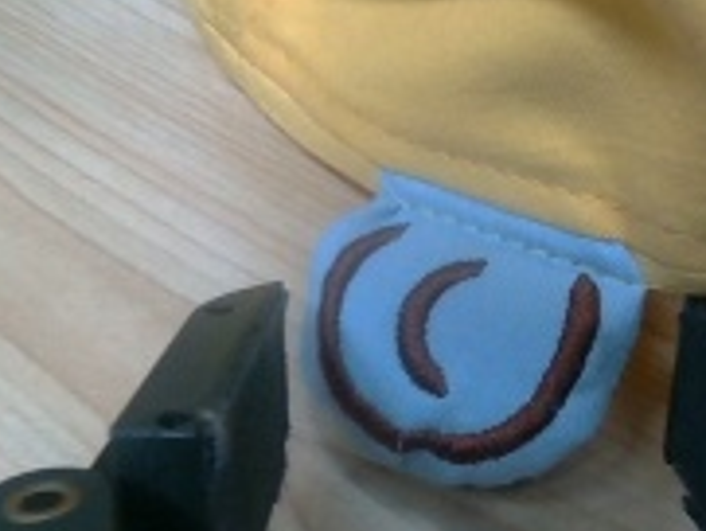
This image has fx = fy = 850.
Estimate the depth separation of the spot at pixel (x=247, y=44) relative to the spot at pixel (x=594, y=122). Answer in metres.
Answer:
0.048
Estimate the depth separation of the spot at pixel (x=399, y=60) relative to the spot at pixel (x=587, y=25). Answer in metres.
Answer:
0.025
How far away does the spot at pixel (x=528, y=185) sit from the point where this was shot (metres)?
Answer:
0.103
